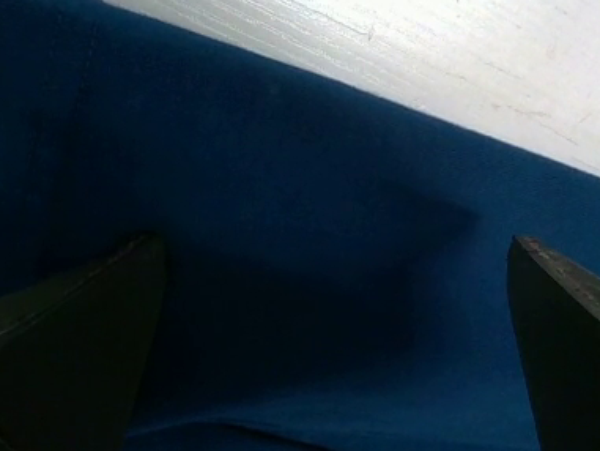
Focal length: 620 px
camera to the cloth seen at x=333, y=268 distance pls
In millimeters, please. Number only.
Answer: 160
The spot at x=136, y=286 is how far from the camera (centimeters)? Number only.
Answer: 13.7
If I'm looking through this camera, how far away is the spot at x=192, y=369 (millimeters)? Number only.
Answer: 160
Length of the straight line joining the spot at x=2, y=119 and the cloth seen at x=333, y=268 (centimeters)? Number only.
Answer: 8.2
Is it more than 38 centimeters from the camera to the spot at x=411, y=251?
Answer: No.
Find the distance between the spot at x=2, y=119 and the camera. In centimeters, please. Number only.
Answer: 12.9
